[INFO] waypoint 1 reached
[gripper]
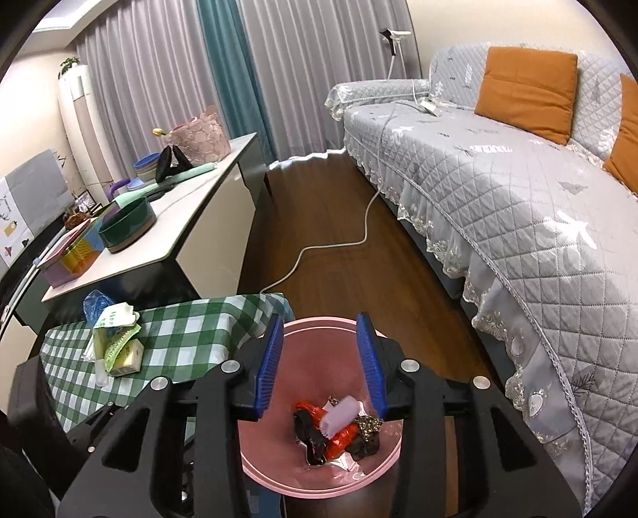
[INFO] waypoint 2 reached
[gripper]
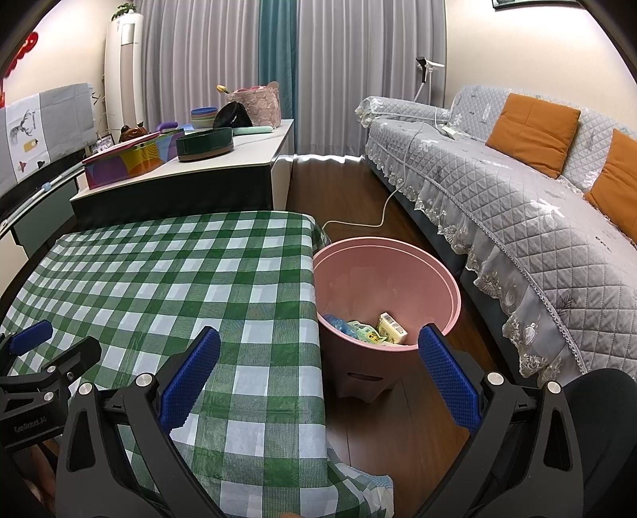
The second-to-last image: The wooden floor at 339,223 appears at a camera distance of 106.0 cm.
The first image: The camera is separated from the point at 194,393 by 6.5 cm.
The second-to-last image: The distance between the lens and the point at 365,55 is 148.5 cm.
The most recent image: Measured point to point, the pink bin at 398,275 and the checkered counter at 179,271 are 39.8 cm apart.
